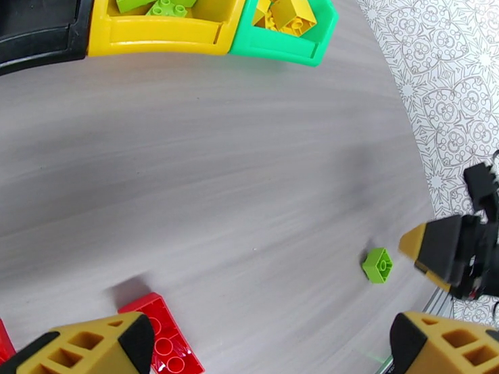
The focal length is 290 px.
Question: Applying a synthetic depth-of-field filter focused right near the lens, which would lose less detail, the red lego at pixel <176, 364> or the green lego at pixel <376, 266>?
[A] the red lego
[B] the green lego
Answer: A

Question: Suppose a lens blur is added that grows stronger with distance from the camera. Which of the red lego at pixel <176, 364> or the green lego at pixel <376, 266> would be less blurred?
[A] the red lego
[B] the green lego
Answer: A

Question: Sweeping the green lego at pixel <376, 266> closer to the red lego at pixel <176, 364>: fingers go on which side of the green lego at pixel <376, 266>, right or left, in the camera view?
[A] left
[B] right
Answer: B

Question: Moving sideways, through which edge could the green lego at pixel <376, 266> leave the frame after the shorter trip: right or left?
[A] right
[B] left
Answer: A

